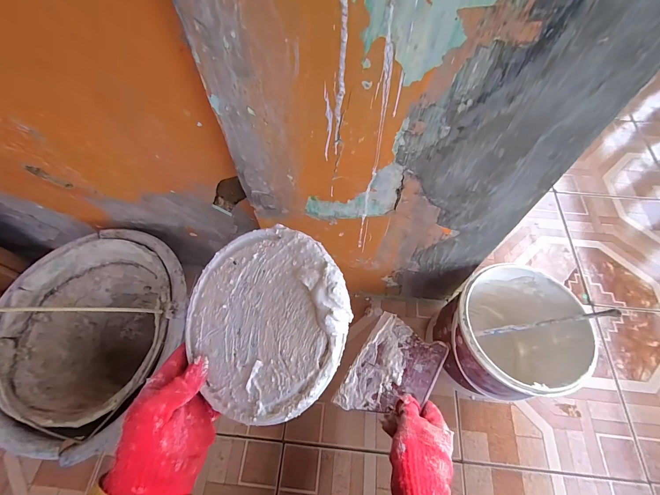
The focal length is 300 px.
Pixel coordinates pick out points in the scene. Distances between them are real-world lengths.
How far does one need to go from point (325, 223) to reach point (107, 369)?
481mm

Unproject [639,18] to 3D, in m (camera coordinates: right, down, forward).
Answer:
(0.193, -0.143, 0.189)

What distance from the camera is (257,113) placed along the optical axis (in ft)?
0.88

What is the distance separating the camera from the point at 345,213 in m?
0.40

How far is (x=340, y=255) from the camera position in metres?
0.50

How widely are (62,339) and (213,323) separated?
1.296 ft

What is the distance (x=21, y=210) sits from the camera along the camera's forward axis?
53.0 centimetres

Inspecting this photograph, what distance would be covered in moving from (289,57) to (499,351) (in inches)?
24.80

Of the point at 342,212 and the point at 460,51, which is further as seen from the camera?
the point at 342,212

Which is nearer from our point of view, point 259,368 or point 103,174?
point 259,368

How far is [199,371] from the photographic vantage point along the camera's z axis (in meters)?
0.28

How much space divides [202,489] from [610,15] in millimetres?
715

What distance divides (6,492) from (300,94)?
0.74 meters

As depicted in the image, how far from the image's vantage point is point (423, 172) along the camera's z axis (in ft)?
1.04

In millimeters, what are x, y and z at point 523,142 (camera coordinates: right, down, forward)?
(176, -96, 276)

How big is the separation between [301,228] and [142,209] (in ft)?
0.88

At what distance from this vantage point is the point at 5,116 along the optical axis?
344mm

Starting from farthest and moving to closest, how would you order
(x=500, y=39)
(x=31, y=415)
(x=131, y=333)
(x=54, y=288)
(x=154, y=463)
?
(x=131, y=333) → (x=54, y=288) → (x=31, y=415) → (x=154, y=463) → (x=500, y=39)

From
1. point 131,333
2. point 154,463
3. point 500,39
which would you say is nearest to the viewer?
point 500,39

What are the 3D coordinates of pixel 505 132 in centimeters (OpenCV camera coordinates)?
(15.5, -10.1, 26.8)

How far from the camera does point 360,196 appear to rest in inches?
14.29

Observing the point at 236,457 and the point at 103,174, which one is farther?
the point at 236,457

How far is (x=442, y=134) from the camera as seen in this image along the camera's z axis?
0.27 m
